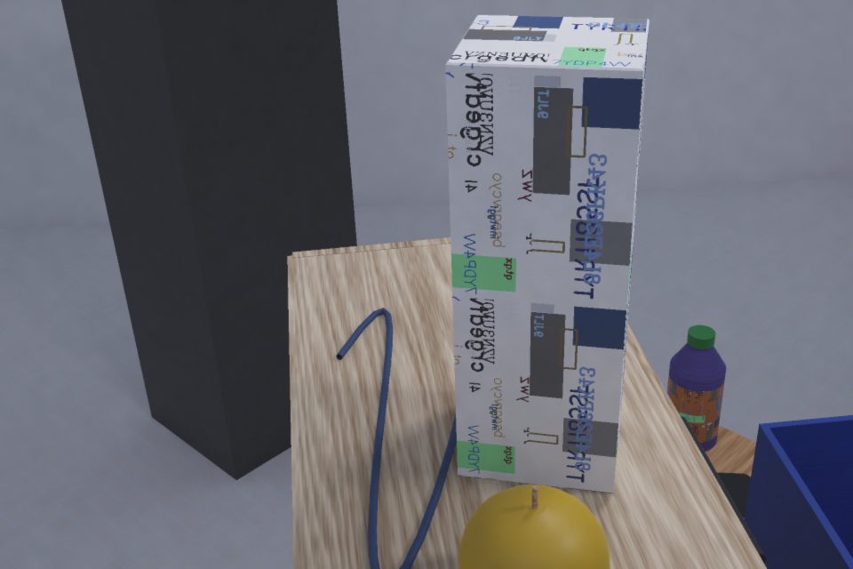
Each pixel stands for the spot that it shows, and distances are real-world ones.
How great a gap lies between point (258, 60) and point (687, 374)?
4.397ft

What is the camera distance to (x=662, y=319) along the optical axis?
310.2 cm

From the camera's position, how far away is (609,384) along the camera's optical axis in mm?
460

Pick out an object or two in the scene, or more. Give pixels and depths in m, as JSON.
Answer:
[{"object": "bottle", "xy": [698, 384], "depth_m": 1.129}]

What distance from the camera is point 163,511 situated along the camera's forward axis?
2.444 m

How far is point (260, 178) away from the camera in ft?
7.430

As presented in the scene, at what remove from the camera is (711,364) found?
1.128m

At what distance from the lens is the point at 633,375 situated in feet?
1.889

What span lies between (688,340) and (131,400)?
6.765 ft

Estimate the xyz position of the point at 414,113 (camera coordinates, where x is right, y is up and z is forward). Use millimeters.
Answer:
(-44, 625, 3706)

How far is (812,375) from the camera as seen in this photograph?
282.2 cm

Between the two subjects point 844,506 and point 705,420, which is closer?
point 844,506

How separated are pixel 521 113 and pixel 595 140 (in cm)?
3.2

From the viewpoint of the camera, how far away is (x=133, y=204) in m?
2.336

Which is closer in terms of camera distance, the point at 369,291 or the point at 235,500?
the point at 369,291

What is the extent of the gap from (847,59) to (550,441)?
365.9 cm

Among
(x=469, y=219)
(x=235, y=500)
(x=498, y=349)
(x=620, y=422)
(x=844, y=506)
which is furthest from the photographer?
(x=235, y=500)

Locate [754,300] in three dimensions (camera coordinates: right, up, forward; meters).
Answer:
(1.030, -0.049, 3.180)
